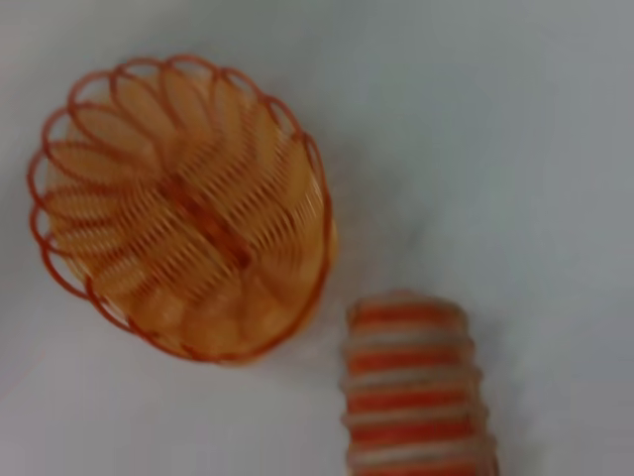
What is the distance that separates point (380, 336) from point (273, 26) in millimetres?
213

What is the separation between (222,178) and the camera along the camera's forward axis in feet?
1.066

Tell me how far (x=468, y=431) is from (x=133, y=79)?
9.74 inches

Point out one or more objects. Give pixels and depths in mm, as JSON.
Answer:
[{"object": "bread", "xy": [417, 396], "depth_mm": 246}, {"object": "basket", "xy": [184, 208], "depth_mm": 323}]

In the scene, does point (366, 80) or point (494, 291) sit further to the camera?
point (366, 80)

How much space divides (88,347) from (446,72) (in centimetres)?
24.4

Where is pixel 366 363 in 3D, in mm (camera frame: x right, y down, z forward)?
(18, 53, 258)

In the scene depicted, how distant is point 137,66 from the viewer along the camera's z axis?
349 millimetres

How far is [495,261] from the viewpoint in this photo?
11.44 inches

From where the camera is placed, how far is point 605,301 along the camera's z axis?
274 millimetres

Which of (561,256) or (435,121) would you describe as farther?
(435,121)

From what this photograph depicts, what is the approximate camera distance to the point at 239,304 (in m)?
0.298

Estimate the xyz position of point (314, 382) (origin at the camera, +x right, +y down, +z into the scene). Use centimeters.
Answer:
(-0.4, 6.9, 29.1)

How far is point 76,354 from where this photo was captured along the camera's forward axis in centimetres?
32.4

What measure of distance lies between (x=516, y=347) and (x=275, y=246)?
0.409 ft

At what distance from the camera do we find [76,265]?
0.293 meters

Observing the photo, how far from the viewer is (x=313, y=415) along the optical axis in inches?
11.26

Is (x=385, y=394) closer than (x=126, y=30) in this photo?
Yes
